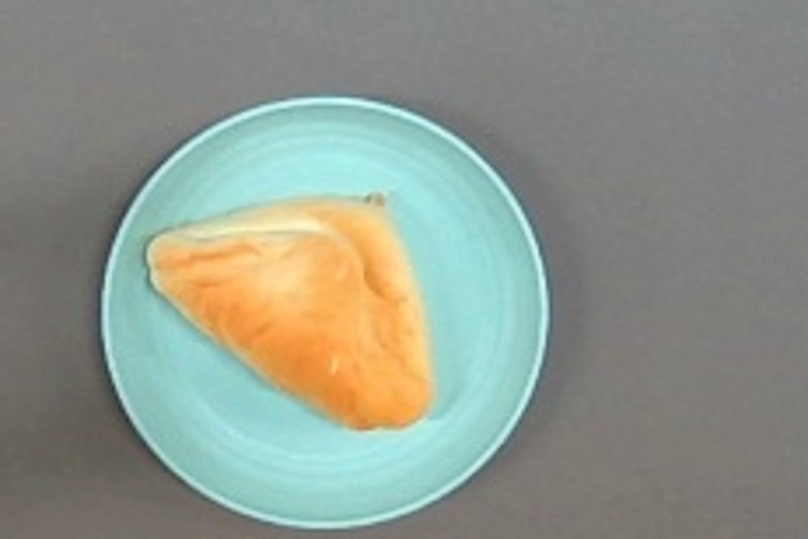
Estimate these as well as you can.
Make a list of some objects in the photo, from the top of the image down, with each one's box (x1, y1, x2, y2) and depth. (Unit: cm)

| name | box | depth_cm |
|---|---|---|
| light blue plate | [101, 98, 549, 528] | 62.9 |
| bread slice | [147, 196, 434, 430] | 58.2 |

